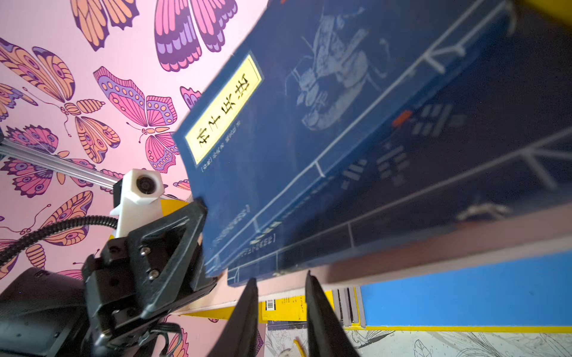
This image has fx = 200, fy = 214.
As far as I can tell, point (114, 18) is 36.4 centimeters from the camera.
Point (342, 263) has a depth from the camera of 9.2 centimeters.
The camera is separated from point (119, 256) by 16.4 centimeters.
